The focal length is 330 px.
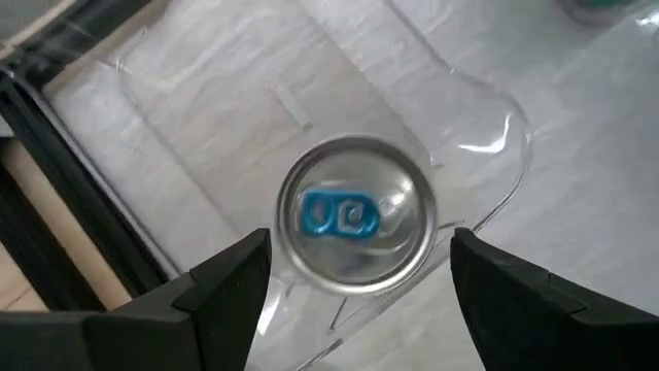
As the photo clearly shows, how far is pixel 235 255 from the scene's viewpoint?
3.30 inches

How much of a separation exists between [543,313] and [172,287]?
7.3 cm

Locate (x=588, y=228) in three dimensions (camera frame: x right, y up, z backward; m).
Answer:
(0.185, -0.029, -0.237)

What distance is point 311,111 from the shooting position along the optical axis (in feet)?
0.815

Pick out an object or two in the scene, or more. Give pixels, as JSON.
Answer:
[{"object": "blue-tabbed can", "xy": [355, 215]}]

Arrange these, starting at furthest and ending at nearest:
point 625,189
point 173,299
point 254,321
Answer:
point 625,189 > point 254,321 > point 173,299

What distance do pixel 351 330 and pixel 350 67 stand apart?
194mm

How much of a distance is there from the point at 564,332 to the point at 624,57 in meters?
0.273

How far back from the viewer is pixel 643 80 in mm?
236

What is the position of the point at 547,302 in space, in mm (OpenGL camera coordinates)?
(41, -22, -63)

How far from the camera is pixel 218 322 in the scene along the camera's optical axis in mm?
68

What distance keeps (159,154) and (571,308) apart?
26.5 centimetres

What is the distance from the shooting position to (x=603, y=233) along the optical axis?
9.32 inches

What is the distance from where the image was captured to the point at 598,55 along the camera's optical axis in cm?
23.8

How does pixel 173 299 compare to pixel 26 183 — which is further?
pixel 26 183

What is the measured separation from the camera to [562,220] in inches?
9.38

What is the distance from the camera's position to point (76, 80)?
0.839 ft
